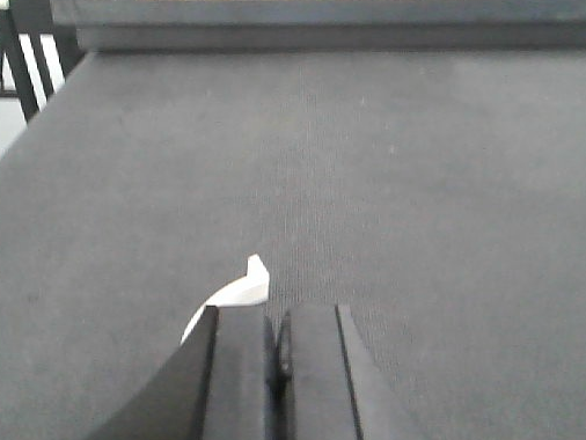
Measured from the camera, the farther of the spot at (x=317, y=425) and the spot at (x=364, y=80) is the spot at (x=364, y=80).
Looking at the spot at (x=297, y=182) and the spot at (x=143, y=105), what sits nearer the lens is the spot at (x=297, y=182).
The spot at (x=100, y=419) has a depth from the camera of 14.4 inches.
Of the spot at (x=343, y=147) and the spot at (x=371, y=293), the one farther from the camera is the spot at (x=343, y=147).
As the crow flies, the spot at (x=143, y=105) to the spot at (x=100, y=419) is 17.3 inches.
